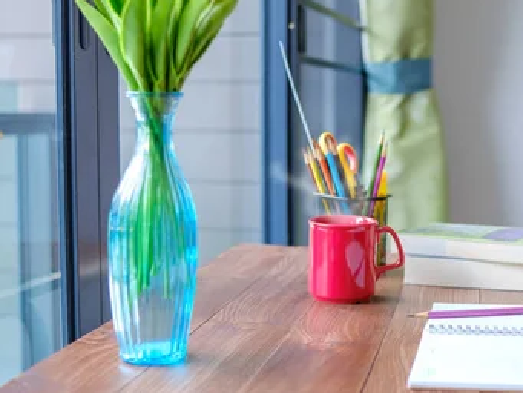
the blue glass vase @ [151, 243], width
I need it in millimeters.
72 mm
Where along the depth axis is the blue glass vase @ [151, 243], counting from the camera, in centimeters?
105.6 cm
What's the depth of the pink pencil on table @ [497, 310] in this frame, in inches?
48.7 in
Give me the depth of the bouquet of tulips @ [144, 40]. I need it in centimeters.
104.8 cm
